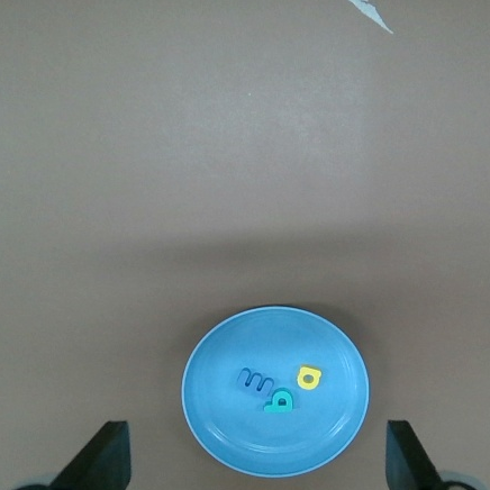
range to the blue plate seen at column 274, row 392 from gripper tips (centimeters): 32.2
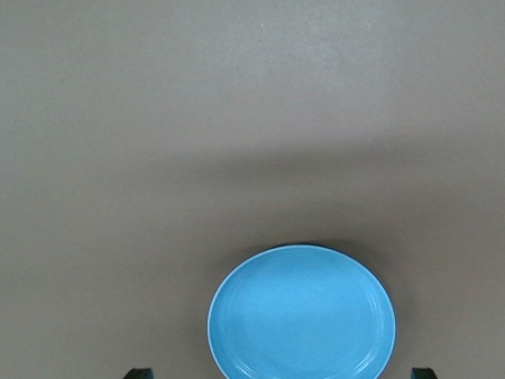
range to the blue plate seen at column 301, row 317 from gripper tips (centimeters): 31.3
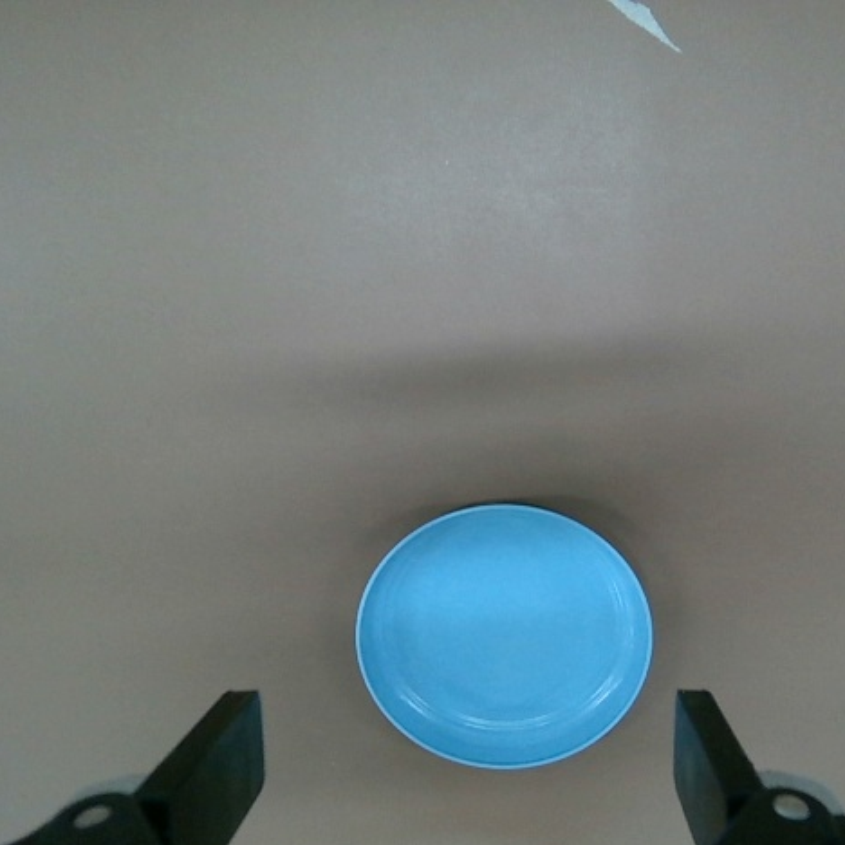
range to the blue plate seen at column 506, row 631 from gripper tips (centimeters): 32.8
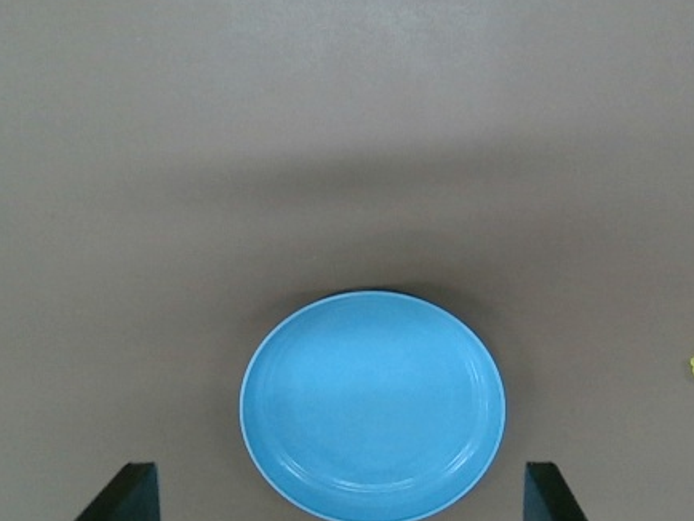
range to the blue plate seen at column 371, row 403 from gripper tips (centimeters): 32.1
